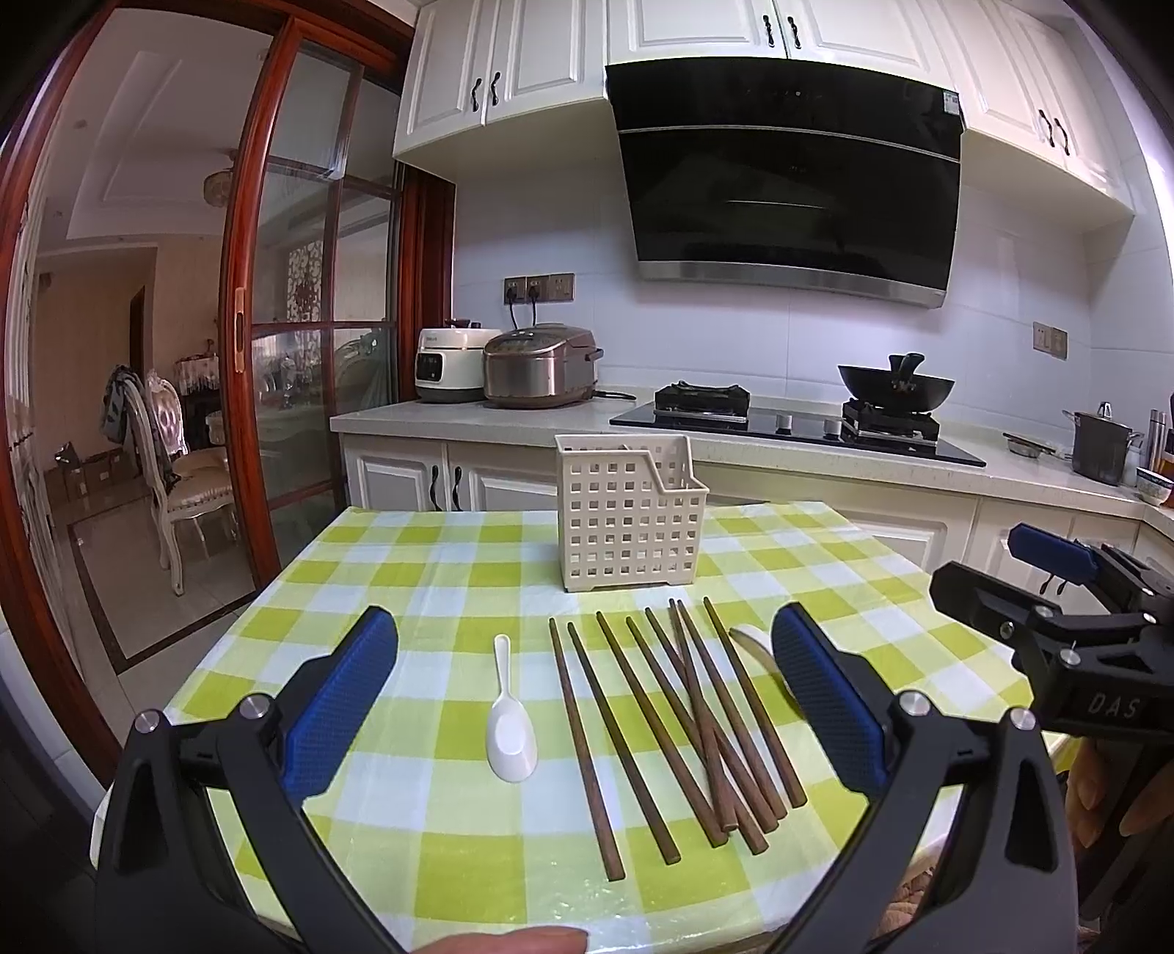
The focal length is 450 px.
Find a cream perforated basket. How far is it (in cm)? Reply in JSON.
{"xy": [629, 492], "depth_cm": 42.7}
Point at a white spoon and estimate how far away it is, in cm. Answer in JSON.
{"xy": [511, 750], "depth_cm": 23.8}
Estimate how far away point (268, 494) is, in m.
1.053
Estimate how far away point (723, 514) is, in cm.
67.8
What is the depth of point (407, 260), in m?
1.395
